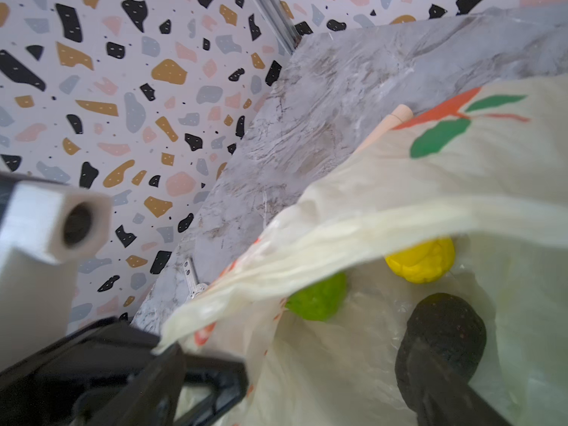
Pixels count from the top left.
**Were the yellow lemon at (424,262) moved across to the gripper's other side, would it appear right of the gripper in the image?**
no

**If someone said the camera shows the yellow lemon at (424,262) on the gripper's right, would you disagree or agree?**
agree

